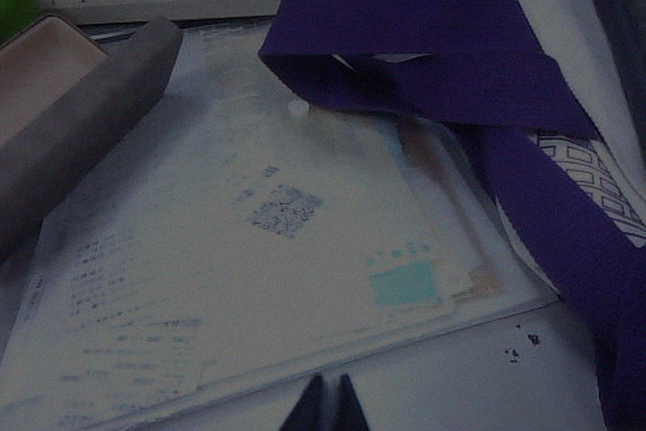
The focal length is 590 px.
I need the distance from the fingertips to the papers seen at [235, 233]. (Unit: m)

Around 0.185 m to the papers seen at [235, 233].

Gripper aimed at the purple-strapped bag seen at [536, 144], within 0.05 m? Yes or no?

No.

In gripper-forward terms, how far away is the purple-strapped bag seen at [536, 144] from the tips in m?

Approx. 0.151 m.

